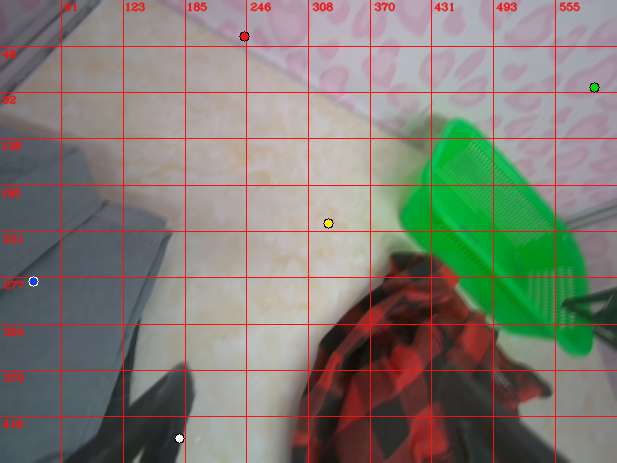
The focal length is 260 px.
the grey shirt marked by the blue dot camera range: 0.186 metres
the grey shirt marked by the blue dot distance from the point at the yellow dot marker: 0.300 metres
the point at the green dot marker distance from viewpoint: 0.446 metres
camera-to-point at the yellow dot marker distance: 0.384 metres
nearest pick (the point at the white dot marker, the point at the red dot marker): The point at the white dot marker
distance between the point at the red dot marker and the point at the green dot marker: 0.625 metres
